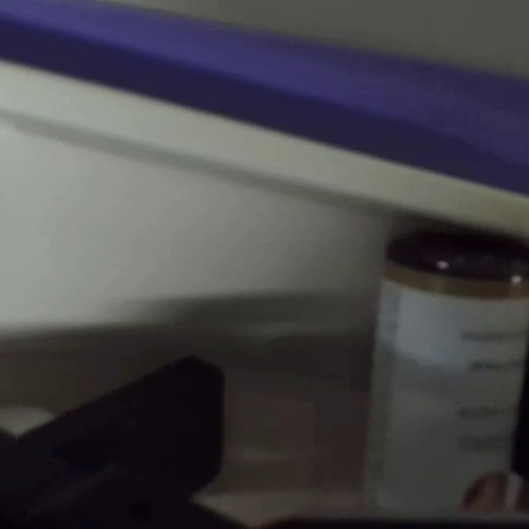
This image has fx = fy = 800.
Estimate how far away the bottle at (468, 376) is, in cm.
12.3
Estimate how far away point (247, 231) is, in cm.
13.5
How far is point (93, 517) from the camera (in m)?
0.095
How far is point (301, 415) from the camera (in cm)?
14.3
